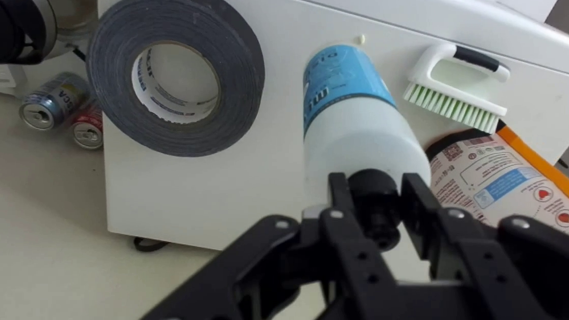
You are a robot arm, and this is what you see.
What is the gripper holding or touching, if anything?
A white bottle with a blue label
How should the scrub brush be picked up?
Grip its handle, not the bristles
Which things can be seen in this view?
There is a roll of grey tape, a white bottle with a blue label, a scrub brush, a container with a printed label, some drink cans and a black gripper.
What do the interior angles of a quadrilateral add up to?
The interior angles of a quadrilateral add up to 360 degrees.
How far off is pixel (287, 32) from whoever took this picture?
36 centimetres
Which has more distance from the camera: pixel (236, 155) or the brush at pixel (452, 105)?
pixel (236, 155)
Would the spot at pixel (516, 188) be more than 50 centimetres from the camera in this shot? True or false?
false
